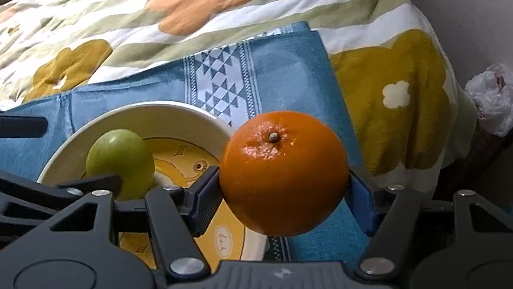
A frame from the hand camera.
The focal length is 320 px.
Prompt: From this photo, how wide is the orange @ (282, 168) (mm)?
Response: 50 mm

Prompt: What's the camera depth reading for the flowered quilt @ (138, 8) (mm)?
Response: 769 mm

Prompt: So how far is the green apple @ (121, 153) from the orange @ (282, 168) (mm)?
Response: 147 mm

